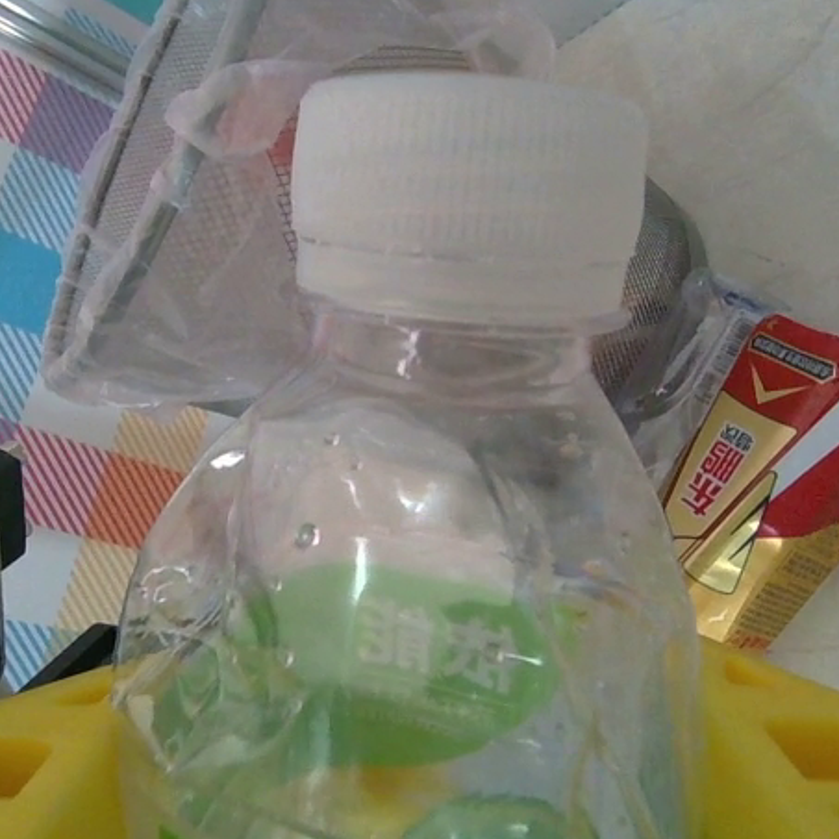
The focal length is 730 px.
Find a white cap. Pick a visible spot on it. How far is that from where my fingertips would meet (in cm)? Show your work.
Where the fingertips would meet: at (403, 690), depth ≈ 9.3 cm
White cap: at (460, 187), depth ≈ 7.6 cm
Ahead = object depth − fingertip depth = 7.6 − 9.3 = -1.7 cm
Right of the fingertips ≈ 0.6 cm
Down from the fingertips ≈ -5.9 cm
Straight-line distance = √(ahead² + right² + down²) = √((-1.7)² + 0.6² + (-5.9)²) = 6.2 cm
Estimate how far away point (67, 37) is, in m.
0.724
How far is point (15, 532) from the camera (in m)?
0.126
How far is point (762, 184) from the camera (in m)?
0.386
